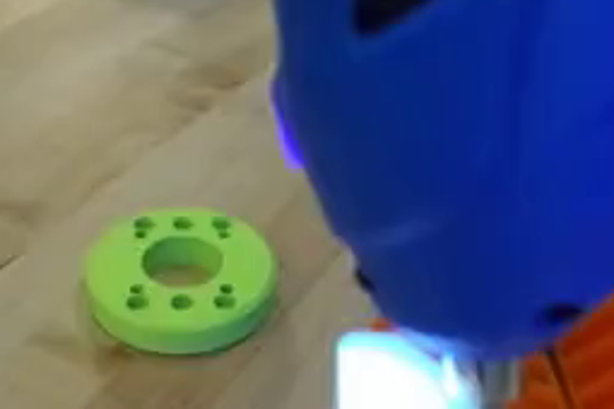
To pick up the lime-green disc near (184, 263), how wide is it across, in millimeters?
86 millimeters
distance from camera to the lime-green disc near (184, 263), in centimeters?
43.1 centimeters
